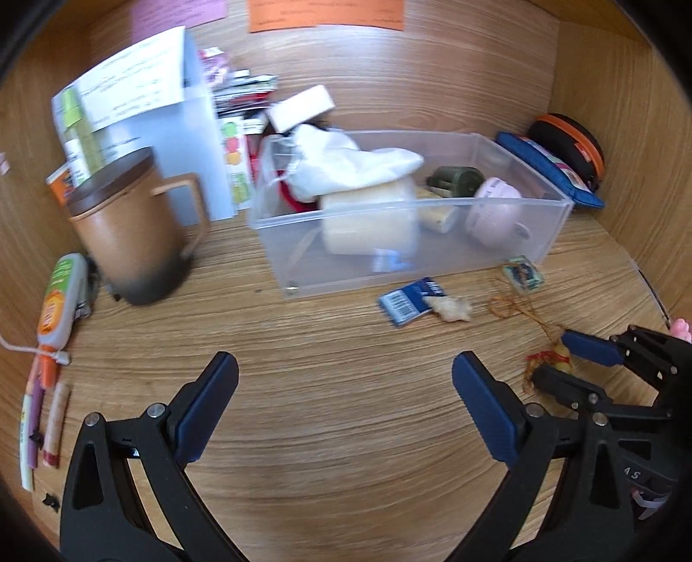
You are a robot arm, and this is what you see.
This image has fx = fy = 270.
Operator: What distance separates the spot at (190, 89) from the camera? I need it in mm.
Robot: Maybe 163 millimeters.
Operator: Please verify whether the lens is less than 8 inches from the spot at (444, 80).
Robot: no
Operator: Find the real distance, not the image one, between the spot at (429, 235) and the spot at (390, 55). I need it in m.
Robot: ~0.301 meters
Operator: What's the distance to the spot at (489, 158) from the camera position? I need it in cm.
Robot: Looks like 26.2 centimeters.
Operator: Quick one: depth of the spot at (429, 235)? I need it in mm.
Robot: The spot at (429, 235) sits about 169 millimeters away.
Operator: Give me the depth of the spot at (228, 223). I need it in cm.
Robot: I'd say 26.7 centimeters.
